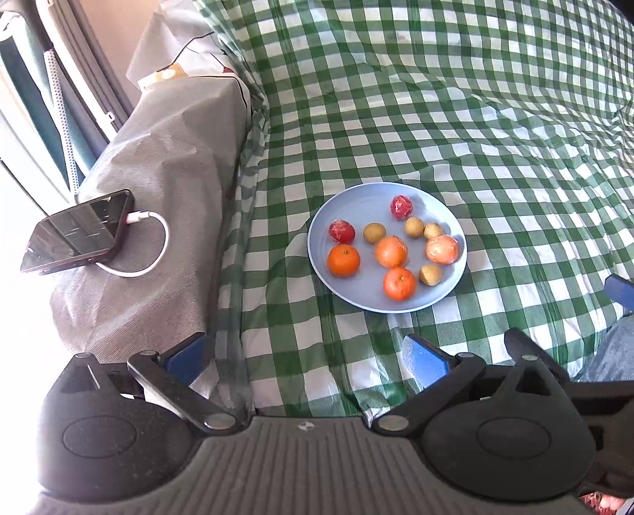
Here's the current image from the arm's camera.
Between the blue plate seen at (356, 200) and the green-checked sofa cover seen at (455, 118), the distance is 333 mm.
The distance from the camera to the green-checked sofa cover seen at (455, 118) is 502 mm.
A string stretched from the spot at pixel (273, 253) to the spot at pixel (159, 138) would measure 217 mm.
The camera is separated from the spot at pixel (433, 353) by 105 mm.
Along the camera's viewing axis, the blue plate seen at (356, 200) is 403 mm out.
distance from the spot at pixel (289, 199) to the spot at pixel (433, 353) is roughly 370 mm
